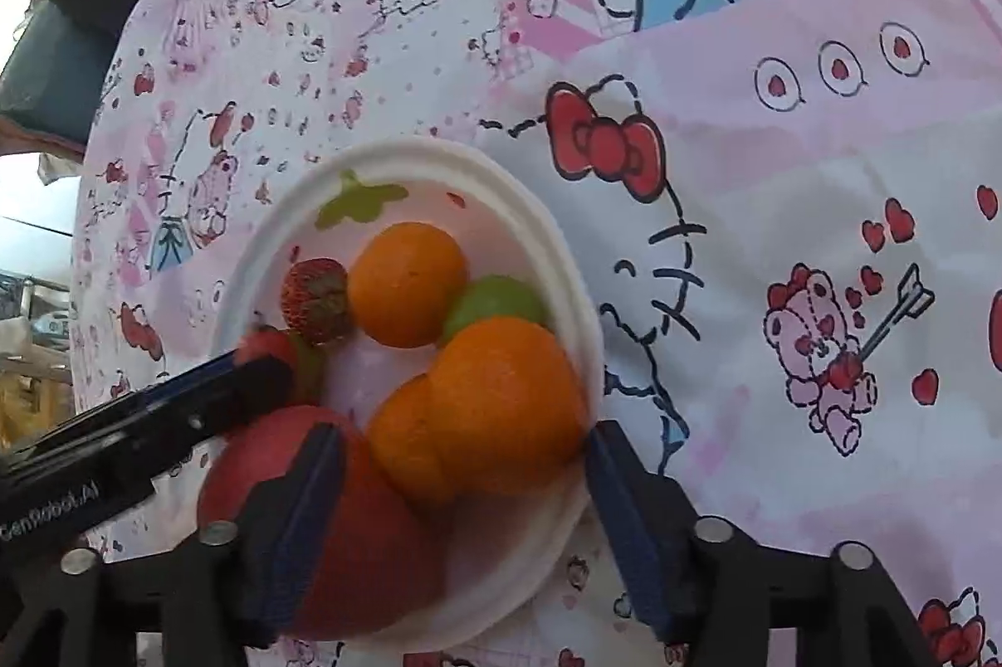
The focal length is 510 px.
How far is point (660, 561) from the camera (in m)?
0.069
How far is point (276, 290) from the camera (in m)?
0.238
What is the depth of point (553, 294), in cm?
14.8
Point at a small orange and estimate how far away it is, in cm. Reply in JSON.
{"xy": [408, 277], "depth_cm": 16.3}
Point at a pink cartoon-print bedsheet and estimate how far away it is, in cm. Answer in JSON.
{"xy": [805, 37], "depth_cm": 11.2}
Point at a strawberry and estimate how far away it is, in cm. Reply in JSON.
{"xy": [316, 310], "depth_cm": 20.0}
